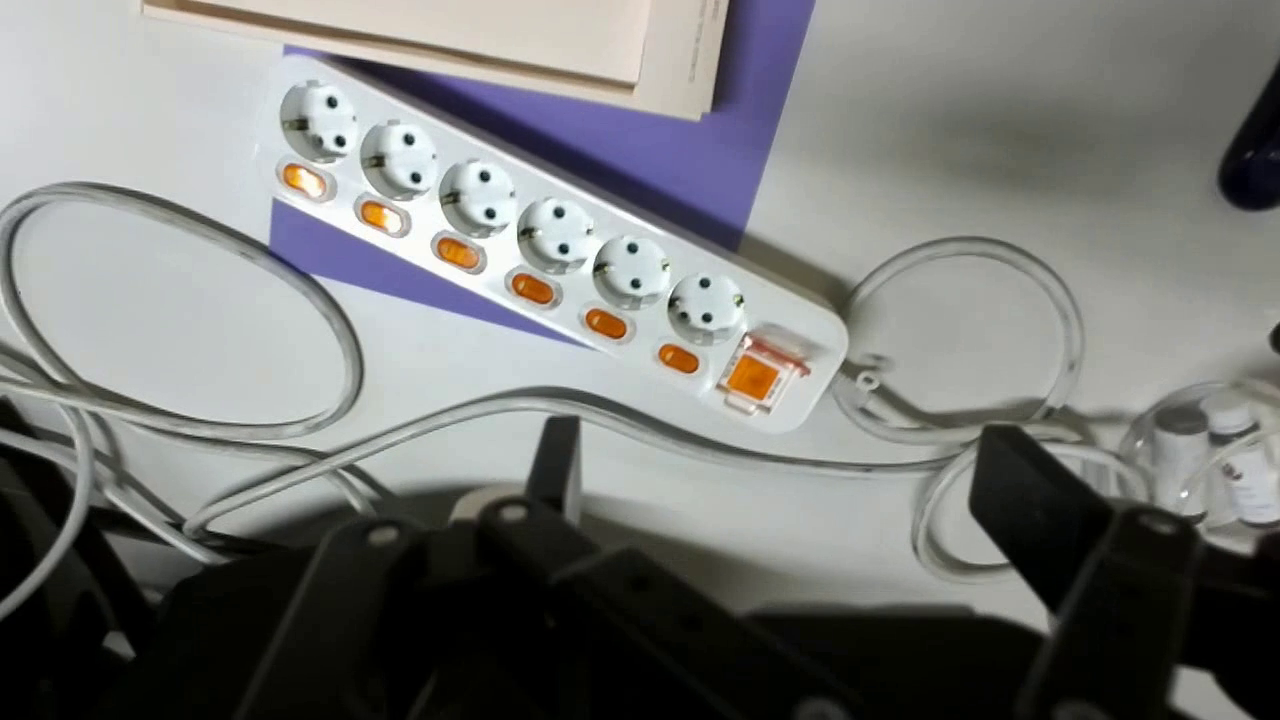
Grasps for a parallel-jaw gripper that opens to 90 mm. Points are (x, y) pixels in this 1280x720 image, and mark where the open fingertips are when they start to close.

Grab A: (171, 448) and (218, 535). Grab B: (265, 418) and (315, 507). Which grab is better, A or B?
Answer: B

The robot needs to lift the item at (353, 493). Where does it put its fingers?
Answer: [[346, 428], [383, 511]]

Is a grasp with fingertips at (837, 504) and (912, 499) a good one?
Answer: No

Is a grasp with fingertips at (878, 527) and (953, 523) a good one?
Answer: Yes

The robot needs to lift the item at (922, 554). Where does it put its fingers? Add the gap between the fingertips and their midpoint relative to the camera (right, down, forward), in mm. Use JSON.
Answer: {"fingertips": [[892, 514], [942, 512]], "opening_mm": 29, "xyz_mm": [164, 90, 440]}

